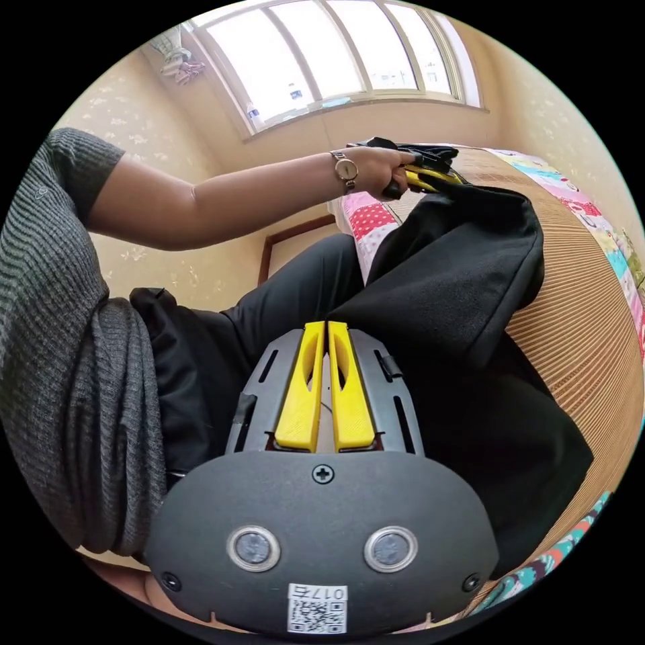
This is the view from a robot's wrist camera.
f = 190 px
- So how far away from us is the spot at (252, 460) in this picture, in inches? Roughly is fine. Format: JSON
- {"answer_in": 2}
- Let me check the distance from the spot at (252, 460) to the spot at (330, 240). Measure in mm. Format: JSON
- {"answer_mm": 402}
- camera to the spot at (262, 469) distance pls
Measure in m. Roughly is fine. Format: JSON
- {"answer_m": 0.04}
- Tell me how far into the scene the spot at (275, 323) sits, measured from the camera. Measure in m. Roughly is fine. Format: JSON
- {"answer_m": 0.30}
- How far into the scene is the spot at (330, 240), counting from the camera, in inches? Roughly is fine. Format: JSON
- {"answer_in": 15}
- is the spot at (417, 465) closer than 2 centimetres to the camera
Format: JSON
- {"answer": false}
